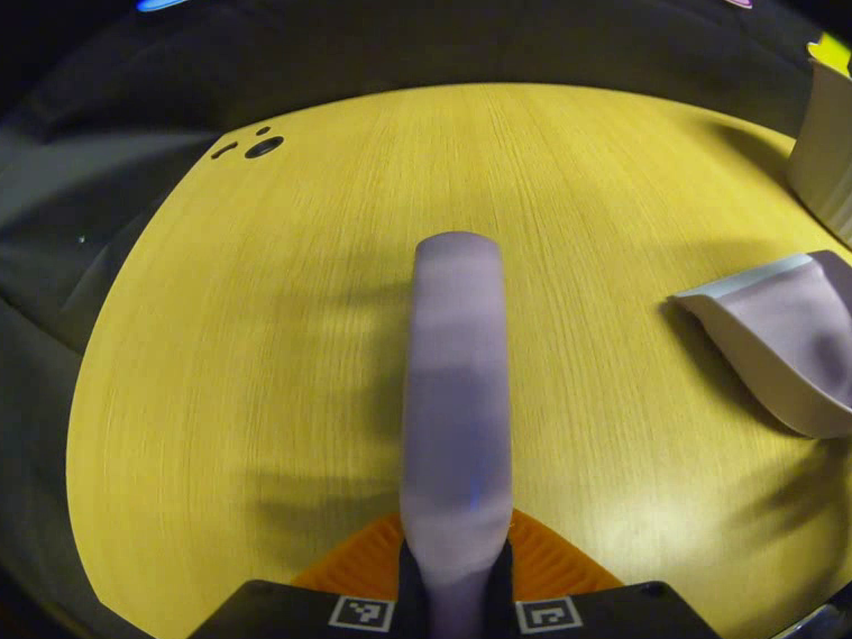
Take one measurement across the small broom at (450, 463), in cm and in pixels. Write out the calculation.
Actual span ≈ 3.6 cm
Opposite edges: (402, 463), (511, 463)
Span in pixels = 511 − 402 = 109 px
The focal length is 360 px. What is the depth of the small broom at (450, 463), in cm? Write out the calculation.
Distance = focal length × actual span / span in pixels = 360 × 3.6 / 109 = 11.9 cm
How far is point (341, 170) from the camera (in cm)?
29.9
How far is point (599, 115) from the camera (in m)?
0.328
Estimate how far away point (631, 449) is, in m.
0.182
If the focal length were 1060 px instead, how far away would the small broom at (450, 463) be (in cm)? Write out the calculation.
Distance = focal length × actual span / span in pixels = 1060 × 3.6 / 109 = 35.0 cm
